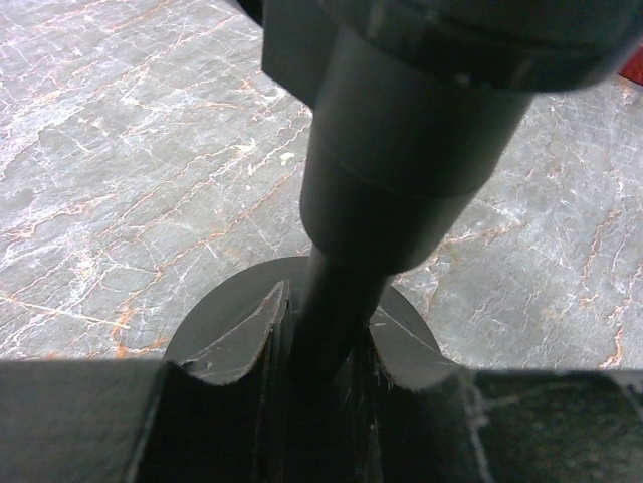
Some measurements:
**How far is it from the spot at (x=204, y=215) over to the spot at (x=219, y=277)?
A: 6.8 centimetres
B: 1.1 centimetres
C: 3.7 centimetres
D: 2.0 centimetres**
C

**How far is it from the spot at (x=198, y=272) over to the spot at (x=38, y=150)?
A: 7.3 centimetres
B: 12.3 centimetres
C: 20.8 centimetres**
B

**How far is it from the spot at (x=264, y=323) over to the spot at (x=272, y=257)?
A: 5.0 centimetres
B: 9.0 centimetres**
B

